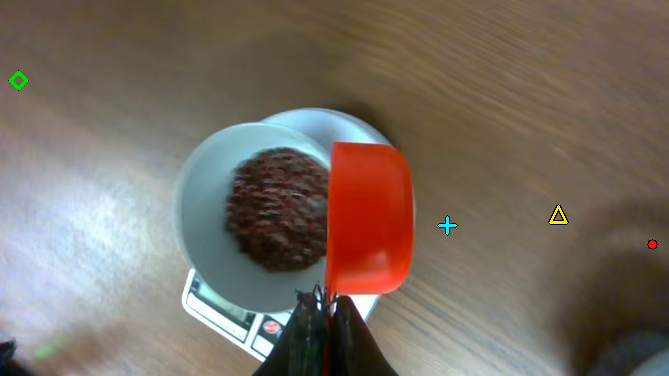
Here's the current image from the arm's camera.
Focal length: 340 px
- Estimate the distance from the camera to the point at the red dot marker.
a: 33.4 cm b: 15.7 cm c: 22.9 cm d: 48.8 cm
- c
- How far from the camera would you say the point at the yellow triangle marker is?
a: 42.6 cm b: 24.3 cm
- b
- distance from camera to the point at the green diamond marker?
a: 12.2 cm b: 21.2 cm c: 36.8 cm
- c
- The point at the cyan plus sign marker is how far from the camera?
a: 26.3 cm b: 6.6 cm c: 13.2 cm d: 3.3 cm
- a
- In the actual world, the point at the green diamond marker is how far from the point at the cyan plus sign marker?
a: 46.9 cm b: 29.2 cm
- a
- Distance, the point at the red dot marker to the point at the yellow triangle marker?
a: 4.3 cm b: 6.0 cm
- b
